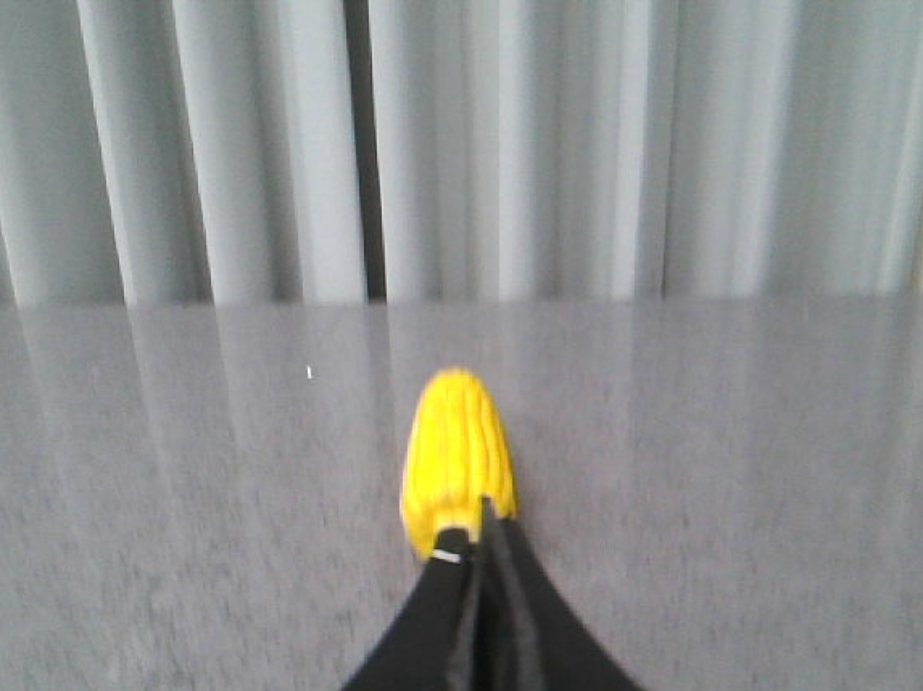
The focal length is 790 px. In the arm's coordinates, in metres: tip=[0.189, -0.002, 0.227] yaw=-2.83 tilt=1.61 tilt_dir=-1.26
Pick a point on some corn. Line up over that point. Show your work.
Corn: pixel (459, 453)
Going straight down, the gripper lands: below the image
Offset right in the image ≈ -0.015 m
Offset up in the image ≈ 0.222 m
Image right, in the arm's axes = (cos(yaw), sin(yaw)) = (cos(-2.83), sin(-2.83)) = (-0.952, -0.307)
Image up, in the arm's axes = (-sin(yaw), cos(yaw)) = (0.307, -0.952)
Move = offset right × image right + offset up × image up = -0.015 × (-0.952, -0.307) + 0.222 × (0.307, -0.952) = (0.082, -0.207) m
Target = tip + move = (0.189, -0.002) + (0.082, -0.207) = (0.271, -0.209) m
Distance to move = √(0.082² + (-0.207)²) = 0.223 m
Lined up before moving (within 0.02 m)? 0.223 ≥ 0.02, so no
